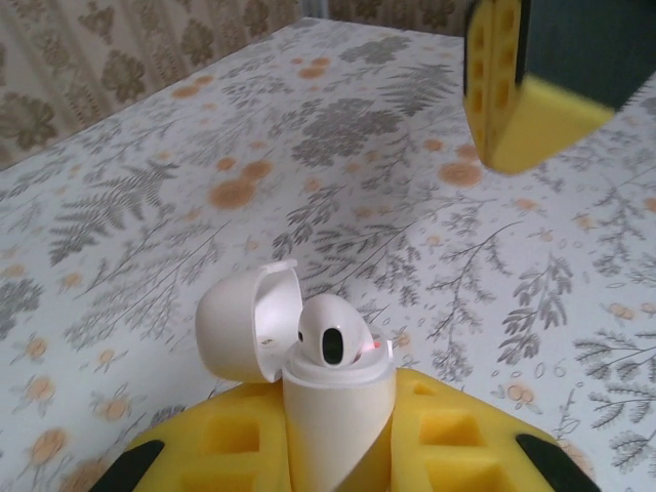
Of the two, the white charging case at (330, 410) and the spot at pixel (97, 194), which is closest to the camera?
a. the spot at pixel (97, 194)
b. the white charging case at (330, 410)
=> b. the white charging case at (330, 410)
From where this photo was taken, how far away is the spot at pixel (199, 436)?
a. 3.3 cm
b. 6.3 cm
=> b. 6.3 cm
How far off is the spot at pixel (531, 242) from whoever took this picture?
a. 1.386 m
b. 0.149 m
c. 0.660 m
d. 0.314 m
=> d. 0.314 m
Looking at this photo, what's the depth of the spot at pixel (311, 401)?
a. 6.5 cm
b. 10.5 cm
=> a. 6.5 cm
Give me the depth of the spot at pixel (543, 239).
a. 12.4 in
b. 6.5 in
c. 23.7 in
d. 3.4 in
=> a. 12.4 in
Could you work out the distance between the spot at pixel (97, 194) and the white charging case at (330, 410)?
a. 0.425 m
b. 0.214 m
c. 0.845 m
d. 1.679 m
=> a. 0.425 m
